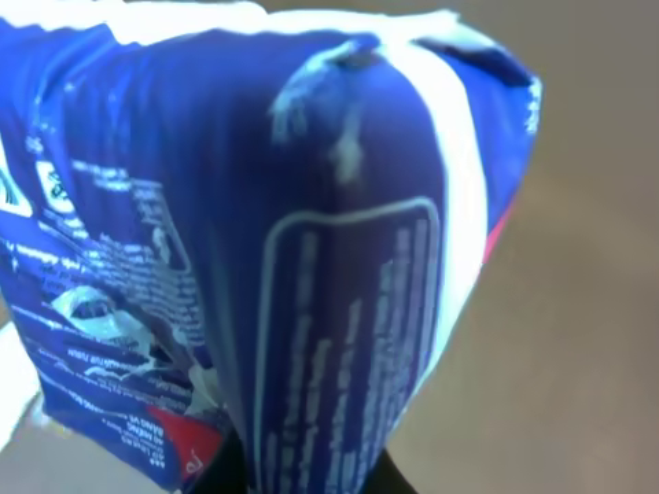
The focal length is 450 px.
Please estimate how far the surface at (0, 398) lies from the surface at (538, 214). (Unit: inches) Digits only.
Answer:
23.2
Distance between the surface at (437, 445) and the surface at (516, 254) please
(Unit: inches) Digits only.
Answer:
9.4
Which is further into the scene, the surface at (0, 398) or the surface at (516, 254)?
Answer:
surface at (516, 254)
Would you say the surface at (437, 445) lies more than 13 in from where the camera is? True or false?
Answer:
true
In this picture, how far from the camera is the surface at (538, 214)? (Unit: inches) Digits only.
Answer:
22.2
